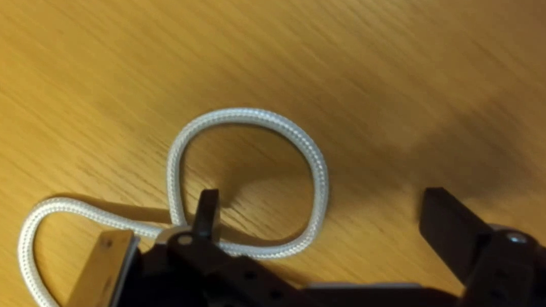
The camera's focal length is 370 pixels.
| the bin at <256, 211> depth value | Not in frame |
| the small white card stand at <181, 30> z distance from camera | No small white card stand in this image |
| point <54, 265> distance from lens | 0.179 meters |
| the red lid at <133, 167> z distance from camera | Not found |
| pixel of the shoelace | <246, 115> |
| range to point <479, 47> | 0.149 meters |
